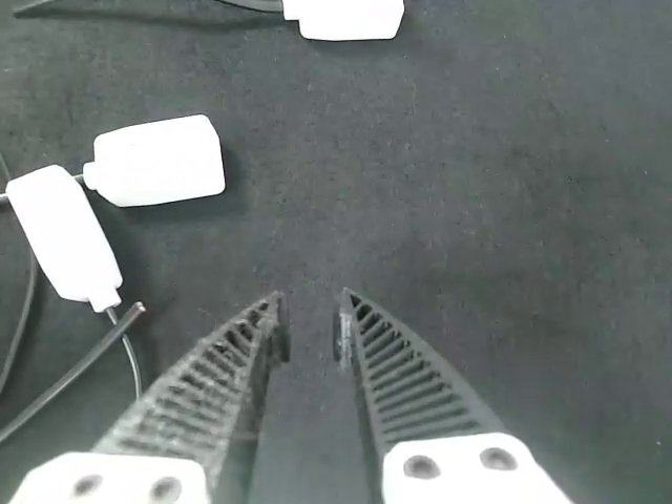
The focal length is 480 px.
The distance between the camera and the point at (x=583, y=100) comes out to twenty-four centimetres.
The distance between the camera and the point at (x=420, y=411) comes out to nine centimetres.
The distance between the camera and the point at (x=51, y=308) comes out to nineteen centimetres.
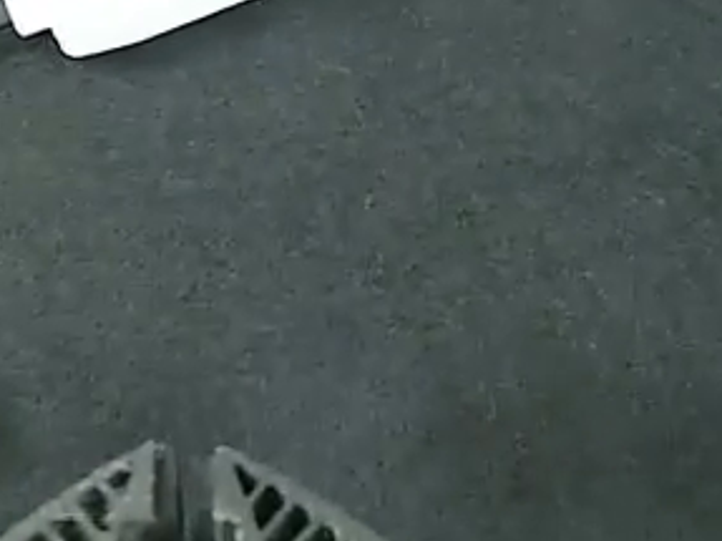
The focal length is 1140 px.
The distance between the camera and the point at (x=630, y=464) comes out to twenty centimetres.
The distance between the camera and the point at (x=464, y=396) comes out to twenty-one centimetres.
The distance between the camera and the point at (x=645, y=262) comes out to twenty-two centimetres.
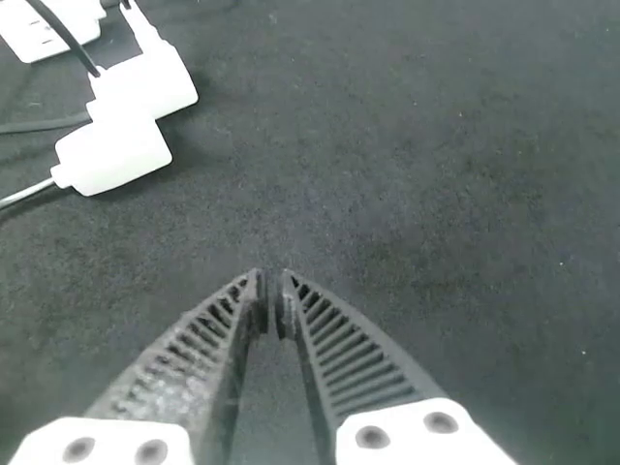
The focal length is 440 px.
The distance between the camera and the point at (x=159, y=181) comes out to twenty-three centimetres.
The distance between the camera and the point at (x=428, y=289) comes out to twenty centimetres.
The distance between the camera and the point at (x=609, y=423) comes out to seventeen centimetres.
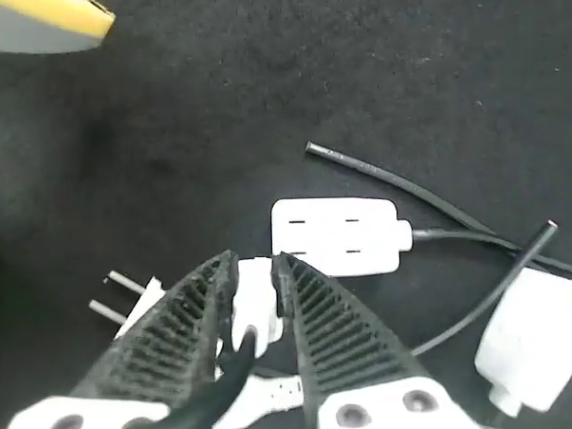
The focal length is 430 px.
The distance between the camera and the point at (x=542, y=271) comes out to eighteen centimetres.
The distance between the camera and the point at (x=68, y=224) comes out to eighteen centimetres.
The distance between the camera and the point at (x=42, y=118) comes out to eighteen centimetres.
